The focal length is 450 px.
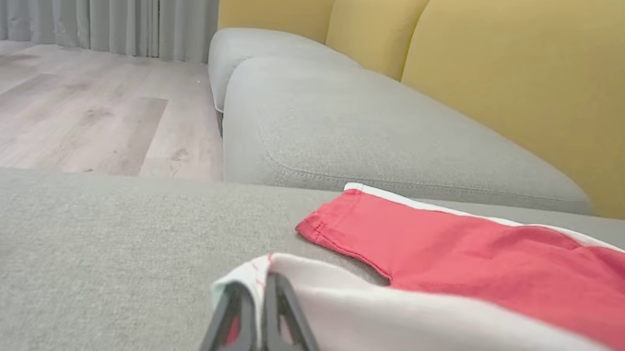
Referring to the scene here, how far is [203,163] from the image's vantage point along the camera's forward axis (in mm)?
1541

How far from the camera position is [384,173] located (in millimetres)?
674

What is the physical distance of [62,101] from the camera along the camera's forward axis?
1.972 meters

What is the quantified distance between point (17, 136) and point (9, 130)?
9.0 centimetres

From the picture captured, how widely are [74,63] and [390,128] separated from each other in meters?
2.655

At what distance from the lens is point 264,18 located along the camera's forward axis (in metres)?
2.810

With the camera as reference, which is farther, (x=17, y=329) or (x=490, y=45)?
(x=490, y=45)

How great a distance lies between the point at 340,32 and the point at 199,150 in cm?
122.3

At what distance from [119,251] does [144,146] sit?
1.421 m

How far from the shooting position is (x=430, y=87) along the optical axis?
1521 millimetres

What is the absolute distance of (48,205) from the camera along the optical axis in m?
0.324

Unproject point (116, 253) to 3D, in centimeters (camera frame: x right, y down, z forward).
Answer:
(-12.5, 4.9, 27.3)

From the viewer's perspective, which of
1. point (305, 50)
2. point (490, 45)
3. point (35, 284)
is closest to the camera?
point (35, 284)

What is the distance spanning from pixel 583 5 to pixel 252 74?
2.506 feet

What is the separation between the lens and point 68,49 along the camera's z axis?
3.270 meters

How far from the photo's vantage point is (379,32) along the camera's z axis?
6.463 ft

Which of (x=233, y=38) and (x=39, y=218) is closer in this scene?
(x=39, y=218)

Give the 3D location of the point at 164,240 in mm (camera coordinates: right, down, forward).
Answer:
(-100, 44, 297)

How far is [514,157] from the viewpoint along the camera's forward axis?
81.7 cm

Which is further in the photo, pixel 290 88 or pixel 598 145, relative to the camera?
pixel 290 88

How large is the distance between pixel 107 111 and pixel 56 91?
0.399 m

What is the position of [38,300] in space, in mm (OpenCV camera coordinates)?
(-146, 65, 218)

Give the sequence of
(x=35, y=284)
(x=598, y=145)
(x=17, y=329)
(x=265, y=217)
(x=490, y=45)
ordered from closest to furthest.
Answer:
(x=17, y=329) < (x=35, y=284) < (x=265, y=217) < (x=598, y=145) < (x=490, y=45)
